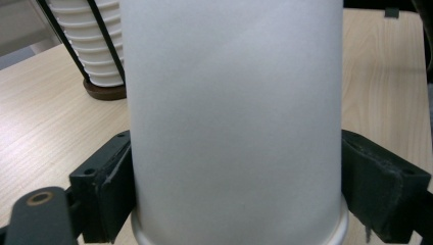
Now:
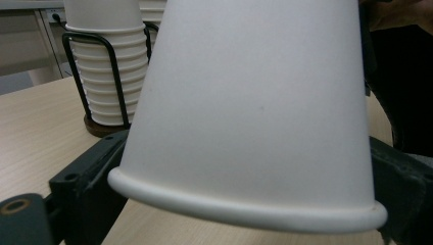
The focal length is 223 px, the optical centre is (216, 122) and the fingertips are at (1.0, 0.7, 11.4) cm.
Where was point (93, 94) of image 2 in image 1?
[85, 54]
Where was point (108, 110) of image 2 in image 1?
[105, 70]
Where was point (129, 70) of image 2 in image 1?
[116, 21]
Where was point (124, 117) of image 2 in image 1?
[122, 76]
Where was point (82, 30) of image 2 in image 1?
out of view
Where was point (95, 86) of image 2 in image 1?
[85, 44]
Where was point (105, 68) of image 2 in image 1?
[91, 22]
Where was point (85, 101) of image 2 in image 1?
[79, 64]
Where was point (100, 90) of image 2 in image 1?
[91, 48]
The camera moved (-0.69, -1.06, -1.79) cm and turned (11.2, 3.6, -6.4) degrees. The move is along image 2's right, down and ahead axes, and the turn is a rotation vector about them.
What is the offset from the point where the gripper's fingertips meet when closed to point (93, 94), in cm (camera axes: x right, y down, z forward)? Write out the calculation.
In image 1: (85, 54)
Lens distortion: small
Corrected for the turn = (85, 54) rotated by (-11.2, -3.6, 6.4) degrees = (78, 83)
Shift in x = 78 - 93 = -15 px
Pixels from centre = 78 - 216 = -138 px
Depth = (focal length * move right - pixels from centre * move ahead) / shift = (223 * (-0.69) - (-138) * (-1.79)) / (-15) = (-153.87 - 247.02) / (-15) = -400.89 / (-15) = 26.7 cm
Right of the camera: about -14.9 cm
Down from the camera: about -3.4 cm
Offset = (right, down, depth) - fingertips = (-14.9, -3.4, 26.7) - (1.0, 0.7, 11.4) = (-15.9, -4.1, 15.3) cm
Between the fingers? no
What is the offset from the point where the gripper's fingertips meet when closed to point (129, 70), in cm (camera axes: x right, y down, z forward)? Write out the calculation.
In image 1: (116, 21)
Lens distortion: small
Corrected for the turn = (116, 21) rotated by (-11.2, -3.6, 6.4) degrees = (116, 57)
Shift in x = 116 - 129 = -13 px
Pixels from centre = 116 - 216 = -100 px
Depth = (focal length * move right - pixels from centre * move ahead) / shift = (223 * (-0.69) - (-100) * (-1.79)) / (-13) = (-153.87 - 179) / (-13) = -332.87 / (-13) = 25.6 cm
Right of the camera = (x - centre x) * depth / focal length = (129 - 216) * 25.6 / 223 = -10.0 cm
Down from the camera = (y - centre y) * depth / focal length = (70 - 122) * 25.6 / 223 = -6.0 cm
Offset = (right, down, depth) - fingertips = (-10.0, -6.0, 25.6) - (1.0, 0.7, 11.4) = (-11.0, -6.7, 14.2) cm
Between the fingers? no
